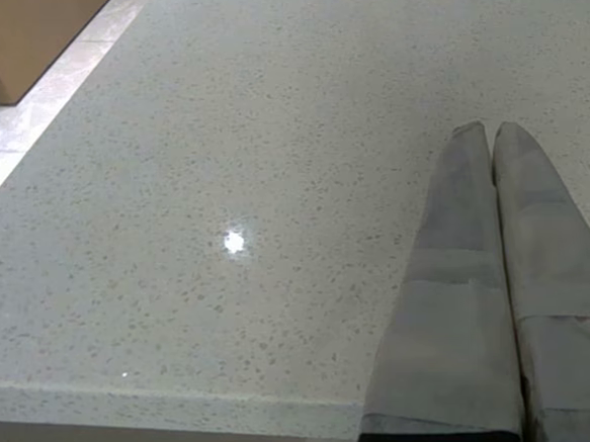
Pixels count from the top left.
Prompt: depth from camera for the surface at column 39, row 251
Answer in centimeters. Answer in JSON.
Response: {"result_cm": 45.2}

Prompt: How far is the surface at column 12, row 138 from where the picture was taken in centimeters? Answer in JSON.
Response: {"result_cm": 227.8}

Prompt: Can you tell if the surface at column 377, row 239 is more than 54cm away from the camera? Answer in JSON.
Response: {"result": false}

